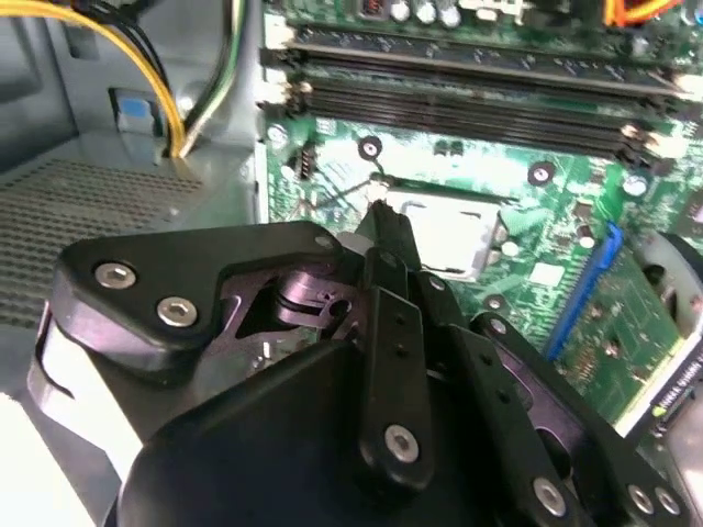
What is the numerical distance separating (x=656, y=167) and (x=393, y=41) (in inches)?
4.21

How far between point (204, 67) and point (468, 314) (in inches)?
7.14

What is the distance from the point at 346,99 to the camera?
0.589 feet

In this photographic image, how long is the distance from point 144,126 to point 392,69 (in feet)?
0.429

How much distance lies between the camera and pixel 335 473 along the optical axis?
0.206ft

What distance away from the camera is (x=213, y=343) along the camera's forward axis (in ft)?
0.304

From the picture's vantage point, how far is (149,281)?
0.074 metres

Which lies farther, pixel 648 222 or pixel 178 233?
pixel 648 222

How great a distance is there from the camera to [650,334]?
153 millimetres

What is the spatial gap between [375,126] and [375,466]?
0.157 meters

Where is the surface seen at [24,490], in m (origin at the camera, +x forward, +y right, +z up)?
(0.126, -0.095, -0.067)

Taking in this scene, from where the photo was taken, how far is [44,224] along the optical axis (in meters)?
0.151

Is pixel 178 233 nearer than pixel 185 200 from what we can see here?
Yes

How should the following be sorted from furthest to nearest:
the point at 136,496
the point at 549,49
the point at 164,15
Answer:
the point at 164,15
the point at 549,49
the point at 136,496

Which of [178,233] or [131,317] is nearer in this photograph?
[131,317]

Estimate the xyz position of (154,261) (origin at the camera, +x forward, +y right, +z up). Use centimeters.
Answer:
(7.9, -3.6, 0.0)

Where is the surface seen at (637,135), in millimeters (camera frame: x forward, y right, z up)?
(162, 108, 47)

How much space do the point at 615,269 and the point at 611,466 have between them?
0.122 m

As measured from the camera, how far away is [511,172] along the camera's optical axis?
0.623 ft

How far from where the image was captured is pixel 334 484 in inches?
2.41

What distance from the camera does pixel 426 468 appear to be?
6.2 cm

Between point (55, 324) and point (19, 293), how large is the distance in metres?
0.070

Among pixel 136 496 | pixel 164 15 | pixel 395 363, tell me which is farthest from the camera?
pixel 164 15
